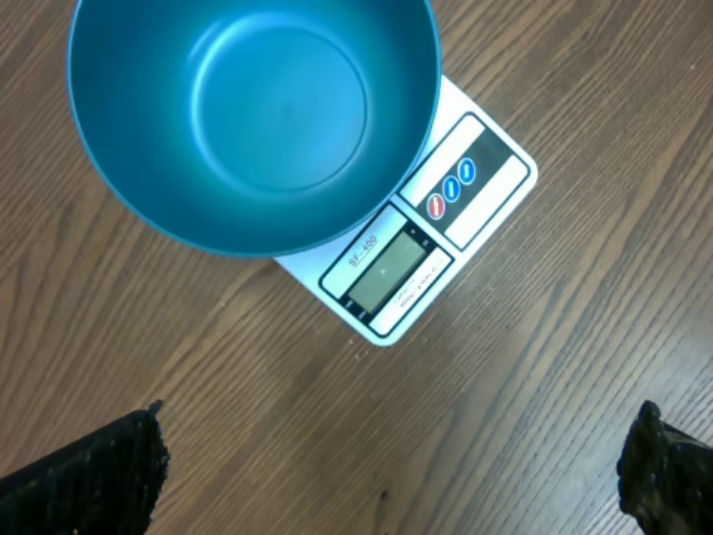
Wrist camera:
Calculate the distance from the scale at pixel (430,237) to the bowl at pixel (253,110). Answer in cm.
Around 12.7 cm, point to point.

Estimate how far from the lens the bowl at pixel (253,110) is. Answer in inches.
Maybe 11.1 in.

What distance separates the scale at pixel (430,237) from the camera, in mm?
Depth: 295 mm.

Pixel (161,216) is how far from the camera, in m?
It's roughly 0.230 m from the lens.

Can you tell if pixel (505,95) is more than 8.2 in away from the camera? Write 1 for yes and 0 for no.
1

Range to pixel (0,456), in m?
About 0.343 m.

